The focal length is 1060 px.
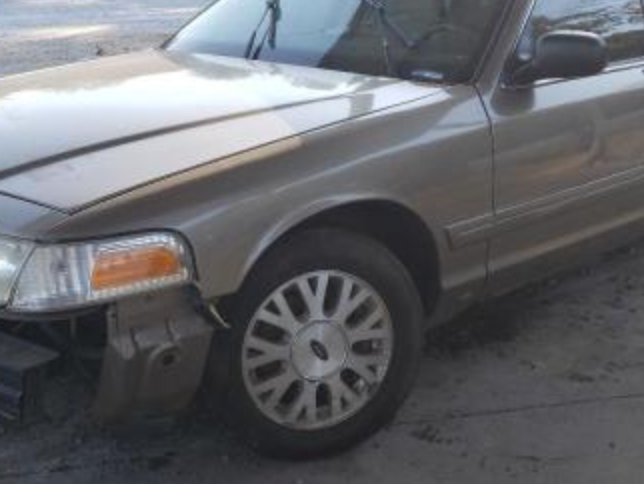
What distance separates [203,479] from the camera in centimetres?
324

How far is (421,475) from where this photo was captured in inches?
128

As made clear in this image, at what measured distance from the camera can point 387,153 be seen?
3228 millimetres

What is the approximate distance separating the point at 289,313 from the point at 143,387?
514 millimetres

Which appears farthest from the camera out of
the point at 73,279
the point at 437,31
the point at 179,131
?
the point at 437,31

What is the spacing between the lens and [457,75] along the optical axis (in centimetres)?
359

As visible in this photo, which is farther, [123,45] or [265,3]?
[123,45]

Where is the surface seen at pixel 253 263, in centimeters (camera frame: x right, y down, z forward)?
(-19, 6, 292)

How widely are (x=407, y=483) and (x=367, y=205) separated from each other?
2.76 ft

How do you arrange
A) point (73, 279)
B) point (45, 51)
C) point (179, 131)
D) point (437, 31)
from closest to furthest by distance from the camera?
point (73, 279), point (179, 131), point (437, 31), point (45, 51)

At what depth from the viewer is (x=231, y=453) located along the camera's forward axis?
338cm

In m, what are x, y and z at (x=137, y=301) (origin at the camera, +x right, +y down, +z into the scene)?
(-0.47, 0.15, 2.72)

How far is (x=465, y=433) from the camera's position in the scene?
3521 mm

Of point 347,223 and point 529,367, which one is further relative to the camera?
point 529,367

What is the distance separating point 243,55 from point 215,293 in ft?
4.99

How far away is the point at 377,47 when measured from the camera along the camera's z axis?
3785 mm

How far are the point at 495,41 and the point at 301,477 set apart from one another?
1.60m

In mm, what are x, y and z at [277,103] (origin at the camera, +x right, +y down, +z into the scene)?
(-143, -442, 3370)

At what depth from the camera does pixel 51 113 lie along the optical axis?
3377mm

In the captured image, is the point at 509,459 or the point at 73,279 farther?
the point at 509,459

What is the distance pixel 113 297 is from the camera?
2.67 m

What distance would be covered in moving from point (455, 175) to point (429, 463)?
908 millimetres

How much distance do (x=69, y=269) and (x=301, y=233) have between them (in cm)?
72
